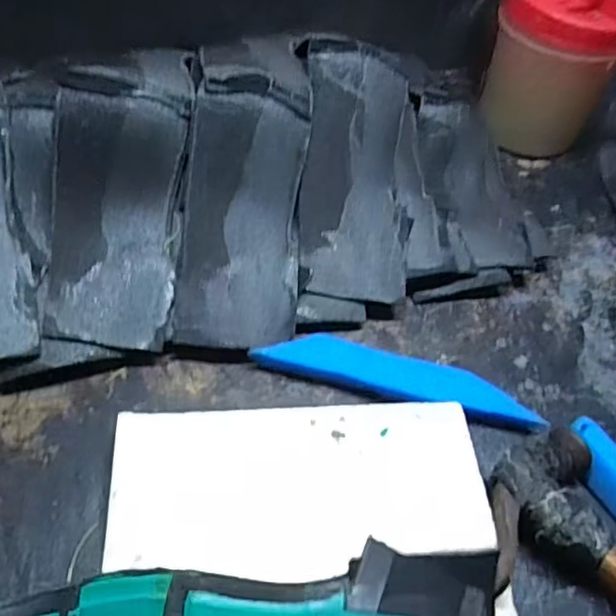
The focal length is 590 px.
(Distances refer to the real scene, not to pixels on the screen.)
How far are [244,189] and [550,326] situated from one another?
0.26m

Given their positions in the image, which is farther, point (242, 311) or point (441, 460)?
point (242, 311)

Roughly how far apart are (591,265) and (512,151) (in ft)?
0.49

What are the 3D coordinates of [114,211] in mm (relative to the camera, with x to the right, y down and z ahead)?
(-137, -69, 419)

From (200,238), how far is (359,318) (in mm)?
129

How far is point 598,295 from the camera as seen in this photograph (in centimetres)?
49.2

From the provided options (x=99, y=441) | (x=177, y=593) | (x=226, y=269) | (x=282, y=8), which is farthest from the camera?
(x=282, y=8)

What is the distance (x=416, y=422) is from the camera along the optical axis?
383 millimetres

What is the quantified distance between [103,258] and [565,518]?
33.7 centimetres

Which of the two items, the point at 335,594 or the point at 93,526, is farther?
the point at 93,526

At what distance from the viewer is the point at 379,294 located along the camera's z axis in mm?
443

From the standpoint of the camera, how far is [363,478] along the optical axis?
358mm

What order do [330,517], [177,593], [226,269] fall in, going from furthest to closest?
[226,269] → [330,517] → [177,593]

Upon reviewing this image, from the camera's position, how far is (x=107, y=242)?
1.369ft

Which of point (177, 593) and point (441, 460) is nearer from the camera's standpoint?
point (177, 593)

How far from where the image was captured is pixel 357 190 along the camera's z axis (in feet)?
1.48

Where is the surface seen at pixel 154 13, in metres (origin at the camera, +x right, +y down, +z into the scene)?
(-0.150, -0.286, 0.576)

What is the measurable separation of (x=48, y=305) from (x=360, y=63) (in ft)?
0.93

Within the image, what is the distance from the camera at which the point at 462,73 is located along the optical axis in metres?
0.67

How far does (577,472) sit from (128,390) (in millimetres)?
300

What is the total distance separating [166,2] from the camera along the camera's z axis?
574 millimetres

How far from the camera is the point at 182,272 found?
41.9 cm

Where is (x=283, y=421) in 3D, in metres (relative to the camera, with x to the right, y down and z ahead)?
(-0.015, 0.072, 0.376)
